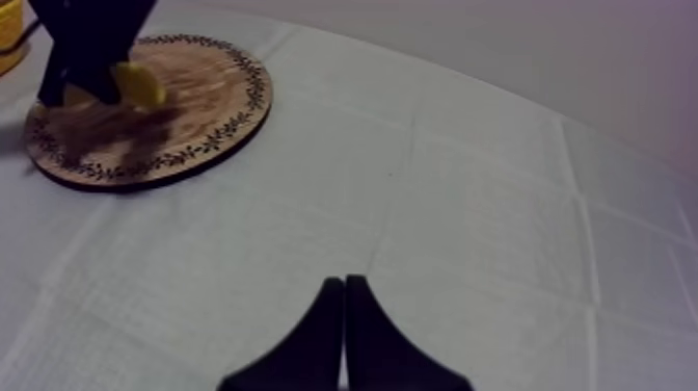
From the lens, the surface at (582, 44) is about 0.531m away.
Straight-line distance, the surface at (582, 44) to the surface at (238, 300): 0.594m.
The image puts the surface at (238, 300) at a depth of 0.273m.
